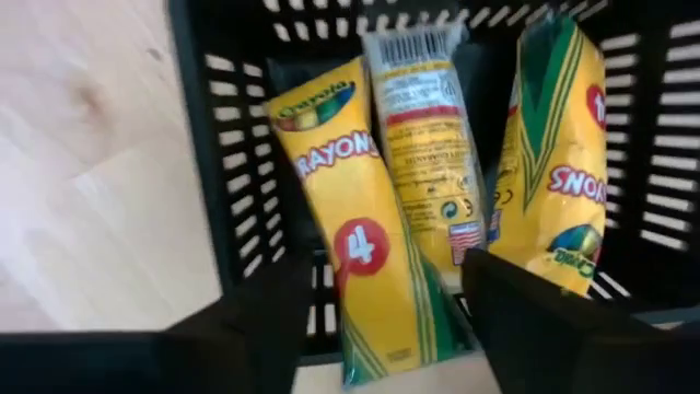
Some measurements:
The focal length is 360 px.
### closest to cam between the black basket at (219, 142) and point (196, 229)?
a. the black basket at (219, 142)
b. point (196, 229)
a

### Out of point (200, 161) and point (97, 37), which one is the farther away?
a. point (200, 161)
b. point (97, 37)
b

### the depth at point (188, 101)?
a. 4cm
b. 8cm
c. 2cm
b

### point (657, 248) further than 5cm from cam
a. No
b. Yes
b

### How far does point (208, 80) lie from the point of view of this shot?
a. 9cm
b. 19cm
a

